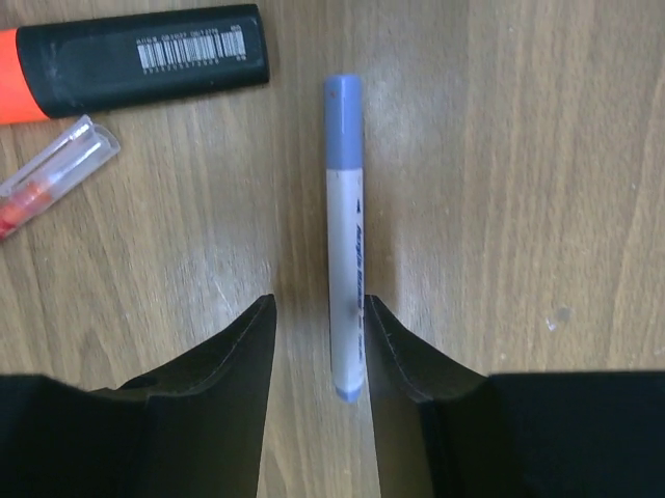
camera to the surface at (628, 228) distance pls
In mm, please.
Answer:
Maybe 157 millimeters.
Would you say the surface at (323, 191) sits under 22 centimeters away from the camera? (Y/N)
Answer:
Y
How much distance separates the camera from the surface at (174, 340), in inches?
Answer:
Depth: 6.6 inches.
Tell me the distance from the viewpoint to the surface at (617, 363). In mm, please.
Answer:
Roughly 173 millimeters from the viewpoint.
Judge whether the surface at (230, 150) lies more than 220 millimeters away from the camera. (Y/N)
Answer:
N
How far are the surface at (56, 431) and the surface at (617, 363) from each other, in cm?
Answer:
About 20.3 centimeters.
